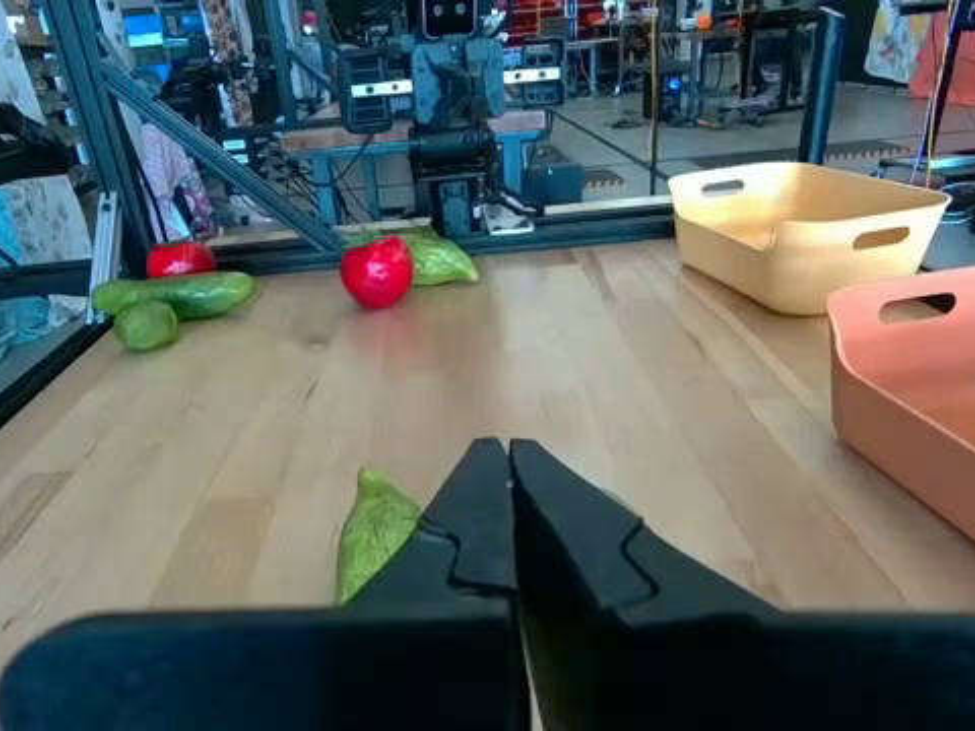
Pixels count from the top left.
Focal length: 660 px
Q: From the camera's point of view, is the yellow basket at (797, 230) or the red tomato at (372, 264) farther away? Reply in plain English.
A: Of the red tomato at (372, 264) and the yellow basket at (797, 230), the more distant from the viewpoint is the red tomato.
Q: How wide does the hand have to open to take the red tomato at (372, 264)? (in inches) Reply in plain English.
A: The estimated width of the red tomato at (372, 264) is 2.5 inches.
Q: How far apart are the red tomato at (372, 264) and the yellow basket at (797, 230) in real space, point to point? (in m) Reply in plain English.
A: The 3D distance between the red tomato at (372, 264) and the yellow basket at (797, 230) comes to 0.342 metres.
